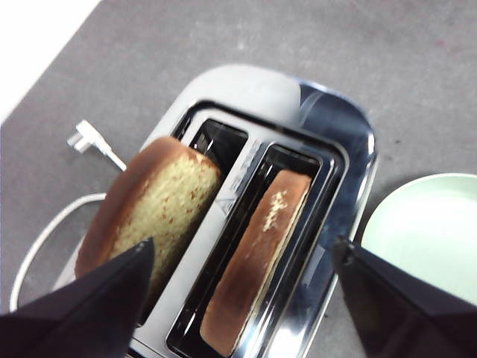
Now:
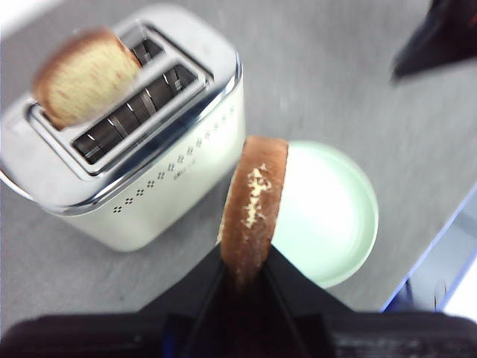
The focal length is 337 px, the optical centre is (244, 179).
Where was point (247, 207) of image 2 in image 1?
moved
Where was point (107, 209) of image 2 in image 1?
out of view
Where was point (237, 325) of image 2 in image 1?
moved
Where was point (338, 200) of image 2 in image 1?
out of view
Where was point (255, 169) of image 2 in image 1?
moved
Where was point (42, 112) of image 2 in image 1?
hidden
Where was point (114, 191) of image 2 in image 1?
out of view
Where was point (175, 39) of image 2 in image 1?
[250, 108]
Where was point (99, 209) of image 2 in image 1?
out of view
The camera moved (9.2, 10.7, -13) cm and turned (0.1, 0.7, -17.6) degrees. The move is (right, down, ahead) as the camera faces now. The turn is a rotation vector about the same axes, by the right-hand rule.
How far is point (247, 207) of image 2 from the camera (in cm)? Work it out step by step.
Match in image 1: it moved, so can't triangulate
Depth ~ 9.8 cm
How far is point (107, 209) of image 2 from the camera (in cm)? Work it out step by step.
Match in image 1: out of view, so can't triangulate
Depth ~ 31.7 cm
